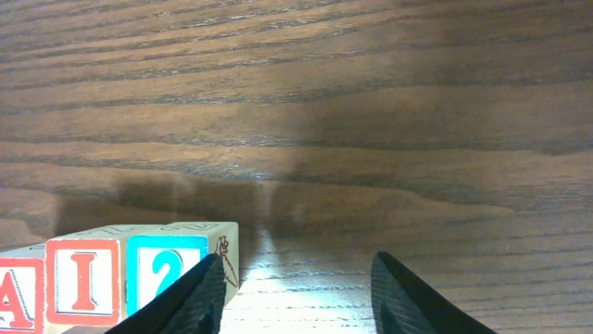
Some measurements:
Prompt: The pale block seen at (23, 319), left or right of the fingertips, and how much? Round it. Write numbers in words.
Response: Left ten centimetres.

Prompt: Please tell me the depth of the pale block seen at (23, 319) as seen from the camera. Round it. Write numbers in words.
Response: Eleven centimetres.

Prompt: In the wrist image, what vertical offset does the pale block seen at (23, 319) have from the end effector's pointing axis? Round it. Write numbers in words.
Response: Down two centimetres.

